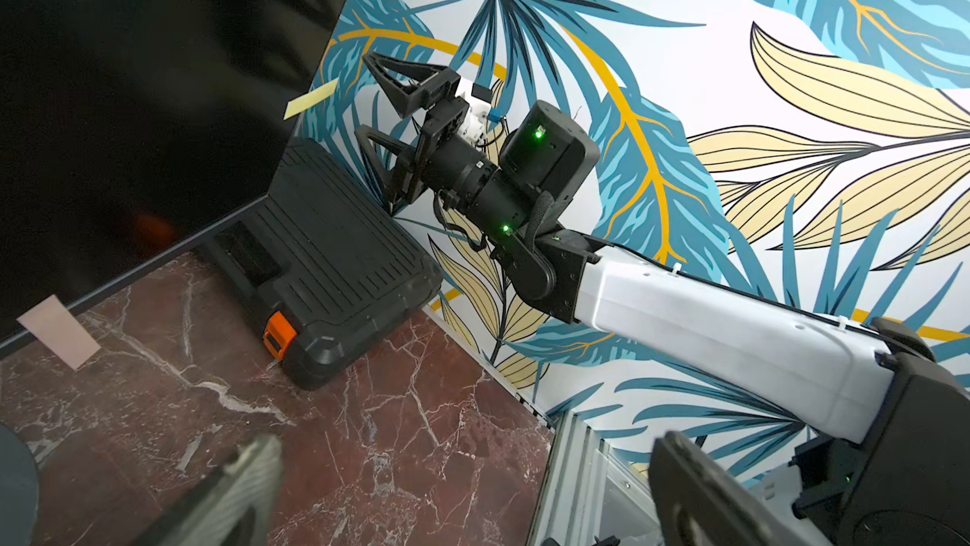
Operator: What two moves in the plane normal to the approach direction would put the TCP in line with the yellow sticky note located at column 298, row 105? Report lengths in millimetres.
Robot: left 151 / up 22
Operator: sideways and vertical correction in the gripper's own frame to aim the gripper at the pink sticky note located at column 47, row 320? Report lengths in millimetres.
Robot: left 264 / down 71
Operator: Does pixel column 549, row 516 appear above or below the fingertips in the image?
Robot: below
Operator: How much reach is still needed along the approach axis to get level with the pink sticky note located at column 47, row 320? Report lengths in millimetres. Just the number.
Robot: 132
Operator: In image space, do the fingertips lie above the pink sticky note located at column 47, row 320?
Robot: no
